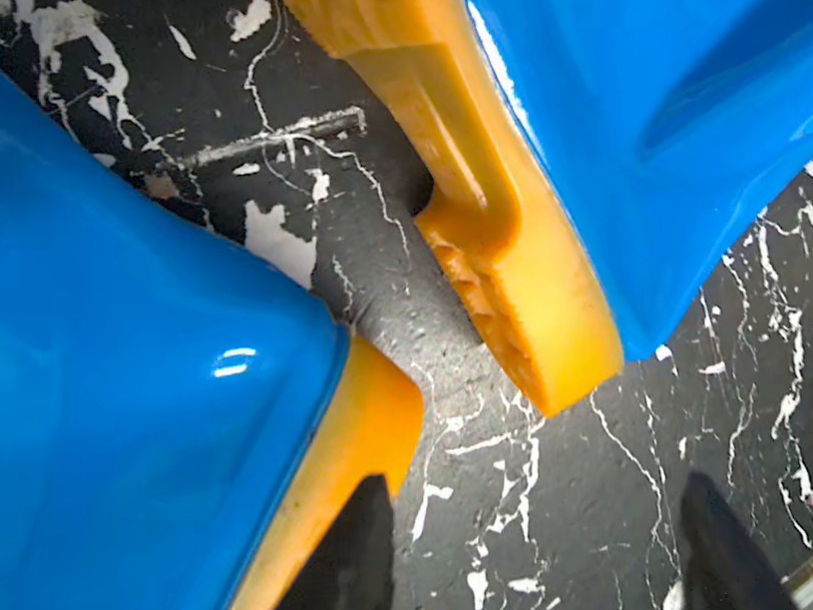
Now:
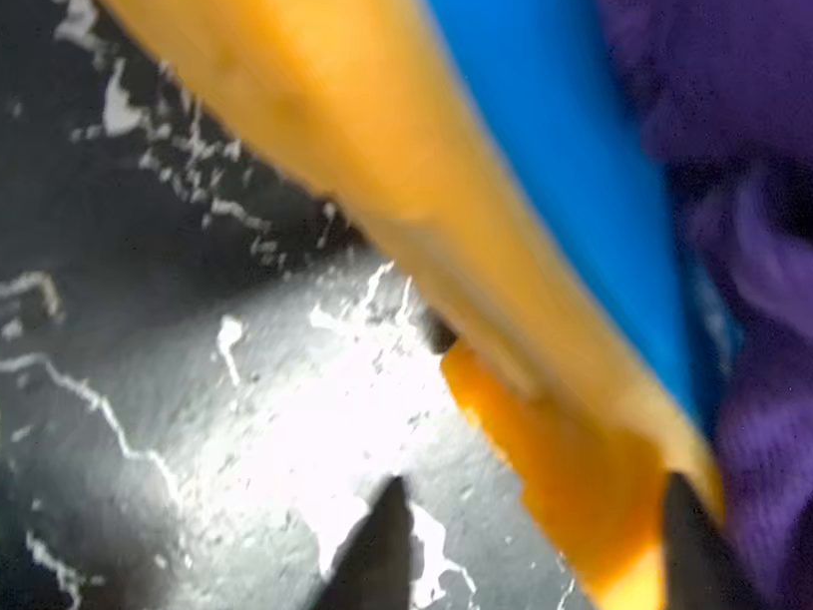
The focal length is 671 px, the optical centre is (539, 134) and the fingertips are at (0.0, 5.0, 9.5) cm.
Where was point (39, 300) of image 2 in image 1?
[356, 121]
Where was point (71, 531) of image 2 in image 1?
[353, 258]
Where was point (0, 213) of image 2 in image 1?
[344, 72]
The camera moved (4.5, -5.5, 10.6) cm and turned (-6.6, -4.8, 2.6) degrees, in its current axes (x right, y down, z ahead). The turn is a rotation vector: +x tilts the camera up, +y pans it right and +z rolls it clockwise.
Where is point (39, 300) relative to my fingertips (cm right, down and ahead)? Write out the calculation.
In image 1: (356, 121)
Lens distortion: small
With the camera's turn undone = (356, 121) rotated by (6.6, 4.8, -2.6) degrees = (412, 51)
Parallax in x = 412 − 39 = 373 px
Pixels from centre = 412 − 539 = -127 px
Depth = (focal length × move right − pixels from centre × move ahead) / parallax = (671 × 4.5 − (-127) × 10.6) / 373 = (3019.5 − (-1346.2)) / 373 = 4365.7 / 373 = 11.7 cm
Right of the camera ≈ -8.7 cm
Down from the camera ≈ 2.7 cm
From the fingertips = (right, down, depth) − fingertips = (-8.7, 2.7, 11.7) − (0.0, 5.0, 9.5) = (-8.7, -2.3, 2.2) cm
Between the fingers? no
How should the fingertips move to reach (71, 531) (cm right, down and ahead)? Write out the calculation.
In image 1: (353, 258)
Lens distortion: small
With the camera's turn undone = (353, 258) rotated by (6.6, 4.8, -2.6) degrees = (418, 185)
Parallax in x = 418 − 71 = 347 px
Pixels from centre = 418 − 539 = -121 px
Depth = (focal length × move right − pixels from centre × move ahead) / parallax = (671 × 4.5 − (-121) × 10.6) / 347 = (3019.5 − (-1282.6)) / 347 = 4302.1 / 347 = 12.4 cm
Right of the camera ≈ -8.7 cm
Down from the camera ≈ 6.9 cm
From the fingertips = (right, down, depth) − fingertips = (-8.7, 6.9, 12.4) − (0.0, 5.0, 9.5) = (-8.7, 1.9, 2.9) cm
Between the fingers? no
